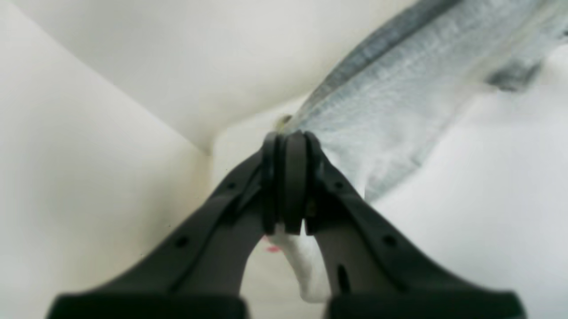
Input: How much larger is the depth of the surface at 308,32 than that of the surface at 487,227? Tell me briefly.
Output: 0.100 m, approximately.
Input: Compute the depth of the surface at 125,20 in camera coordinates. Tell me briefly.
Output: Roughly 0.402 m.
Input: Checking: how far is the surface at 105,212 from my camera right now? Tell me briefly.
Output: 0.436 m.
